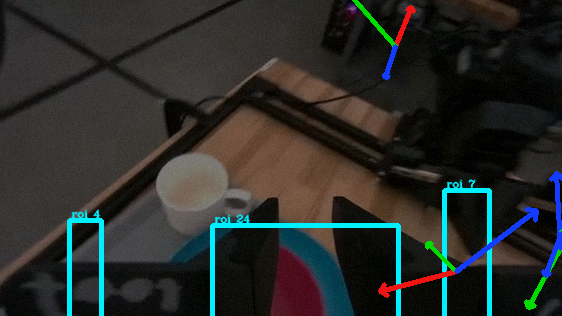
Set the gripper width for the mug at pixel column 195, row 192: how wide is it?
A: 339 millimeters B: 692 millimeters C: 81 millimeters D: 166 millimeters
C

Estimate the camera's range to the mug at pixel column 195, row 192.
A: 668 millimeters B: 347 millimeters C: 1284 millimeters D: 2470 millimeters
B

